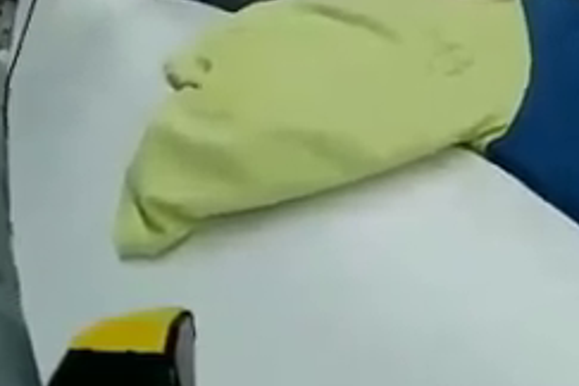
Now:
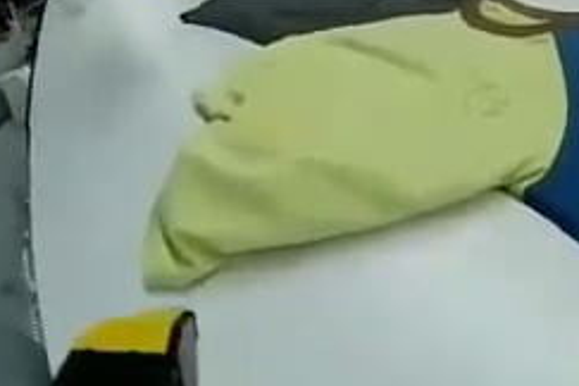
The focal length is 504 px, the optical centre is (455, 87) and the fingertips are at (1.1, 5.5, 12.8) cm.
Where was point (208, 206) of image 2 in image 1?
[178, 174]
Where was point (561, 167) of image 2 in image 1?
[523, 123]
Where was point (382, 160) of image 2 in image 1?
[348, 123]
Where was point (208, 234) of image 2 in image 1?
[179, 201]
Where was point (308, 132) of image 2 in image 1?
[276, 97]
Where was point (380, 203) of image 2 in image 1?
[344, 165]
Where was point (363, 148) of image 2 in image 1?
[328, 110]
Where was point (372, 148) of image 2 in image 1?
[337, 110]
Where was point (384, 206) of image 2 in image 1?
[348, 167]
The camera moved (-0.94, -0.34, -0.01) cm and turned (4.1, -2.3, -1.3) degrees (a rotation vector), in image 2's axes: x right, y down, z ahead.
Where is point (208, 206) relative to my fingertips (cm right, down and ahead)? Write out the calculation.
In image 1: (178, 174)
Lens distortion: too large to triangulate
Estimated depth ≈ 25.2 cm
Right of the camera ≈ -13.8 cm
Down from the camera ≈ 6.6 cm
Offset = (right, down, depth) − fingertips = (-13.8, 6.6, 25.2) − (1.1, 5.5, 12.8) = (-14.9, 1.1, 12.4) cm
Between the fingers? no
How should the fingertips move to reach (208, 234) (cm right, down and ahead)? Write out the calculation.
In image 1: (179, 201)
Lens distortion: too large to triangulate
Estimated depth ≈ 24.3 cm
Right of the camera ≈ -13.5 cm
Down from the camera ≈ 8.0 cm
Offset = (right, down, depth) − fingertips = (-13.5, 8.0, 24.3) − (1.1, 5.5, 12.8) = (-14.6, 2.5, 11.5) cm
Between the fingers? no
